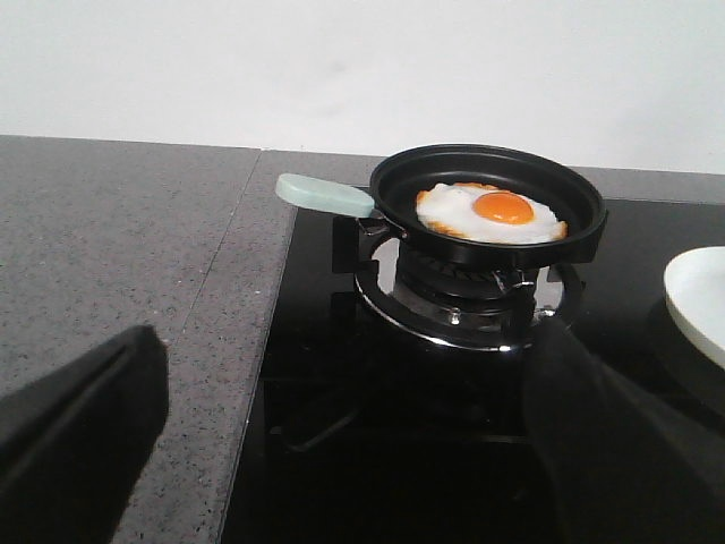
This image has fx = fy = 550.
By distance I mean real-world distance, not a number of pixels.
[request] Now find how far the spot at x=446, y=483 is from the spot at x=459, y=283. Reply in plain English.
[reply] The vector from the spot at x=459, y=283 to the spot at x=446, y=483 has a length of 14.3 cm.
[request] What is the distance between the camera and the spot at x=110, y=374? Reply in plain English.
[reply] From the lens, the spot at x=110, y=374 is about 8.3 cm away.
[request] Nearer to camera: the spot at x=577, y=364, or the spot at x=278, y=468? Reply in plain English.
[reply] Comparing how far the spot at x=577, y=364 and the spot at x=278, y=468 are from the camera, the nearer is the spot at x=577, y=364.
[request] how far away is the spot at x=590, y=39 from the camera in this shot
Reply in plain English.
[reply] The spot at x=590, y=39 appears at a camera distance of 61.8 cm.
